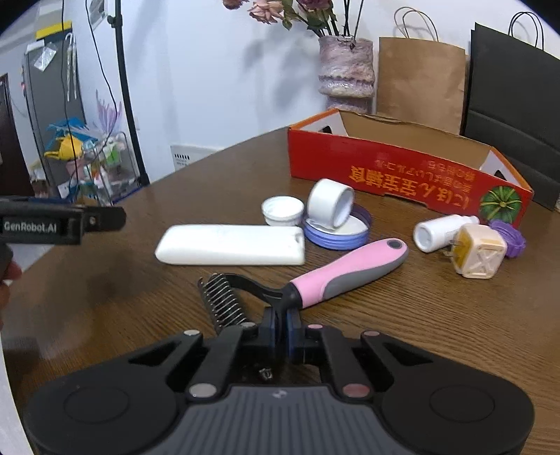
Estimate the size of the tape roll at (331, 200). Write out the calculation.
Physical size: about 4.3 cm
Opposite edges: (322, 226), (337, 182)
Apparent size = sqrt((337 - 322)^2 + (226 - 182)^2) = 46 px
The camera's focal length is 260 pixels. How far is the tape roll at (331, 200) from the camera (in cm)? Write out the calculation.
Depth = focal length * physical size / apparent size = 260 * 4.3 / 46 = 24.3 cm
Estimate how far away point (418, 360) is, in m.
0.07
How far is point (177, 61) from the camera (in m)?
0.82
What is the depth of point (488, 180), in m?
0.22
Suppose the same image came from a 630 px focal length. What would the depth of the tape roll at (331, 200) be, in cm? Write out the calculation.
Depth = focal length * physical size / apparent size = 630 * 4.3 / 46 = 58.9 cm
